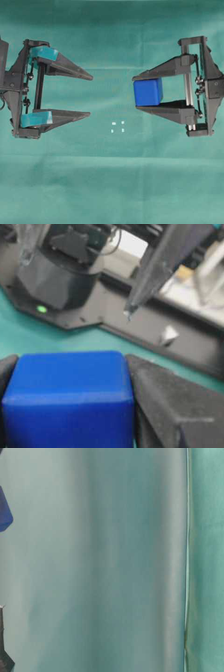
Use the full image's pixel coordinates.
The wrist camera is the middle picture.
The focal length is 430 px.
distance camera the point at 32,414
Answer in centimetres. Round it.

12 centimetres.

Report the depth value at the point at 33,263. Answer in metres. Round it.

0.62 metres.

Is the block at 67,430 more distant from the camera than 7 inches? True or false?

False.

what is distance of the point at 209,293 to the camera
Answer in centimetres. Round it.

149 centimetres.

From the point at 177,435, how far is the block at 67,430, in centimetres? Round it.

4 centimetres.

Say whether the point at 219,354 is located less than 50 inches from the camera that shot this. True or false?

True.

